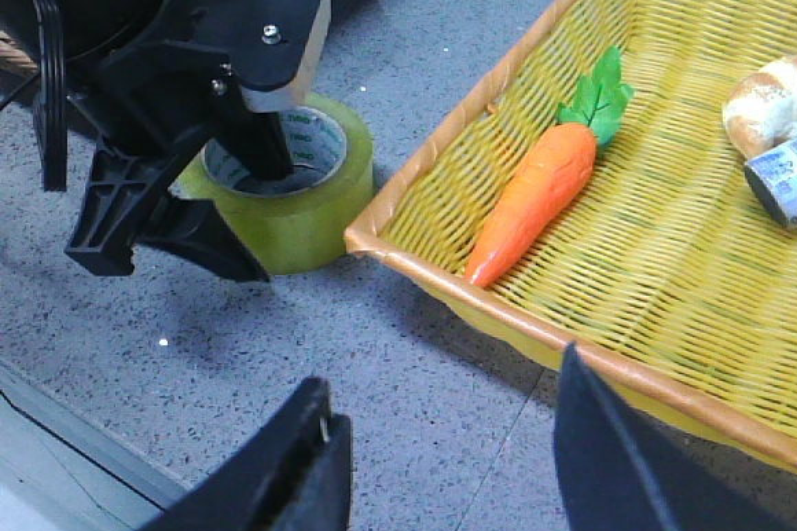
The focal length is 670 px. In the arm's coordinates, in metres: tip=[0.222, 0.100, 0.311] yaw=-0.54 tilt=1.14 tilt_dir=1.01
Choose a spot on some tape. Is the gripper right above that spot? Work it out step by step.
Tape: pixel (316, 205)
Going straight down, the gripper lands: below the image
Error right in the image ~ -0.062 m
Error up in the image ~ 0.205 m
Image right, in the arm's axes = (cos(yaw), sin(yaw)) = (cos(-0.54), sin(-0.54)) = (0.858, -0.514)
Image up, in the arm's axes = (-sin(yaw), cos(yaw)) = (0.514, 0.858)
Move = error right * image right + error up * image up = -0.062 * (0.858, -0.514) + 0.205 * (0.514, 0.858) = (0.052, 0.208) m
Target = tip + move = (0.222, 0.100) + (0.052, 0.208) = (0.274, 0.308) m
Length of the move = sqrt(0.052**2 + 0.208**2) = 0.214 m
Lined up (within 0.02 m)? 0.214 >= 0.02, so no
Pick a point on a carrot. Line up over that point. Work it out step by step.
Carrot: pixel (536, 200)
Going straight down, the gripper lands: below the image
Error right in the image ~ 0.058 m
Error up in the image ~ 0.220 m
Image right, in the arm's axes = (cos(yaw), sin(yaw)) = (cos(-0.54), sin(-0.54)) = (0.858, -0.514)
Image up, in the arm's axes = (-sin(yaw), cos(yaw)) = (0.514, 0.858)
Move = error right * image right + error up * image up = 0.058 * (0.858, -0.514) + 0.220 * (0.514, 0.858) = (0.163, 0.159) m
Target = tip + move = (0.222, 0.100) + (0.163, 0.159) = (0.385, 0.259) m
Length of the move = sqrt(0.163**2 + 0.159**2) = 0.228 m
Already lined up (within 0.02 m)? 0.228 >= 0.02, so no
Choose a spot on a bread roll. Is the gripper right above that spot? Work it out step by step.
Bread roll: pixel (783, 96)
Going straight down, the gripper lands: below the image
Error right in the image ~ 0.221 m
Error up in the image ~ 0.306 m
Image right, in the arm's axes = (cos(yaw), sin(yaw)) = (cos(-0.54), sin(-0.54)) = (0.858, -0.514)
Image up, in the arm's axes = (-sin(yaw), cos(yaw)) = (0.514, 0.858)
Move = error right * image right + error up * image up = 0.221 * (0.858, -0.514) + 0.306 * (0.514, 0.858) = (0.347, 0.149) m
Target = tip + move = (0.222, 0.100) + (0.347, 0.149) = (0.569, 0.249) m
Length of the move = sqrt(0.347**2 + 0.149**2) = 0.378 m
Lined up (within 0.02 m)? 0.378 >= 0.02, so no
